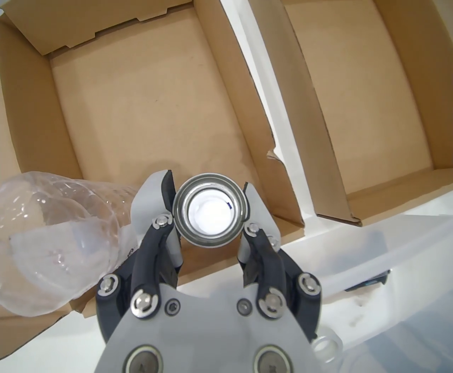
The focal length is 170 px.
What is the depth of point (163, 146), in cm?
20.3
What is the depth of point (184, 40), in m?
0.201
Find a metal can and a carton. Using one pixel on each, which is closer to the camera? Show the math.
Metal can: at (210, 205), depth: about 10.5 cm
Carton: at (115, 91), depth: about 20.0 cm
Comparison: 10.5 < 20.0
Closer to the camera: metal can
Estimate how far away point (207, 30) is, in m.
0.190
